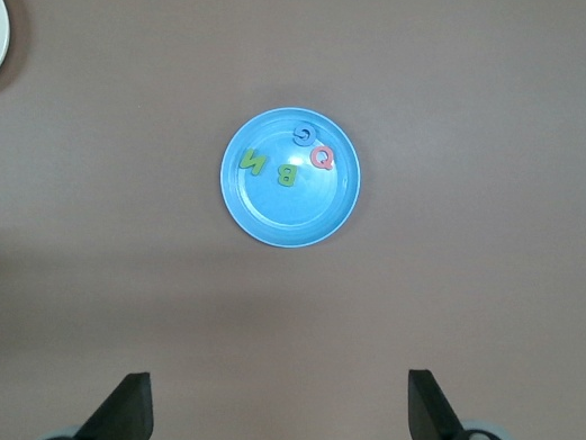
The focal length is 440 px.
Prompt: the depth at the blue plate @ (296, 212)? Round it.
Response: Roughly 64 centimetres from the viewpoint.

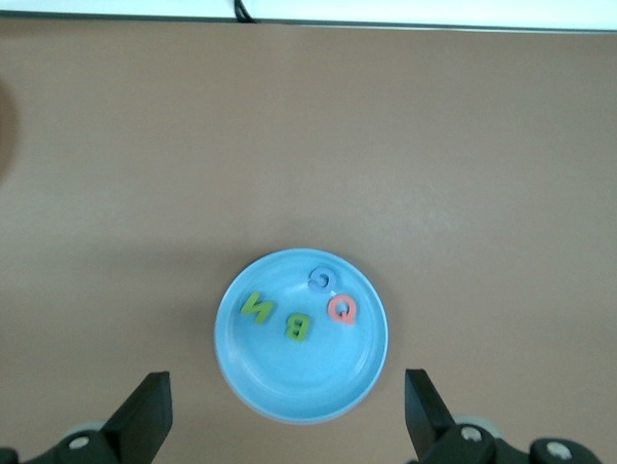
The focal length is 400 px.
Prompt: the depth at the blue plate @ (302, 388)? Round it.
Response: Roughly 47 centimetres from the viewpoint.

